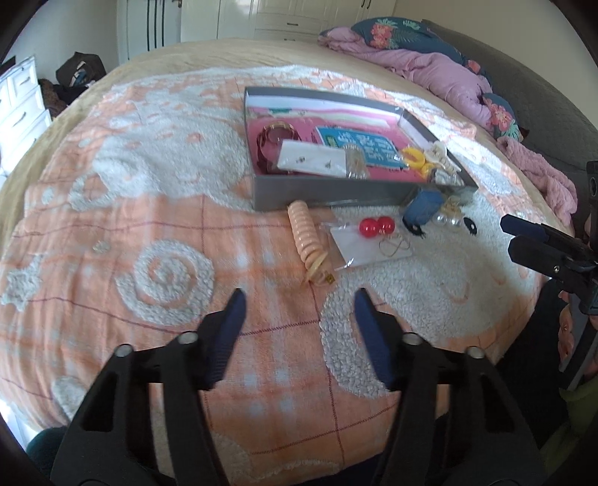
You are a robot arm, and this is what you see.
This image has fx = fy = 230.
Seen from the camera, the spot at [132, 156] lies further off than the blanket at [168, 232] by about forty-seven millimetres.
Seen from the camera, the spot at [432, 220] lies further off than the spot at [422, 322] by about eighty-one millimetres.
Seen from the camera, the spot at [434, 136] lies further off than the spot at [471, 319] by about one hundred fifty-two millimetres.
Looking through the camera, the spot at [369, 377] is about one hundred twenty-eight millimetres away.
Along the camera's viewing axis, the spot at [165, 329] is one hundred twenty millimetres out.
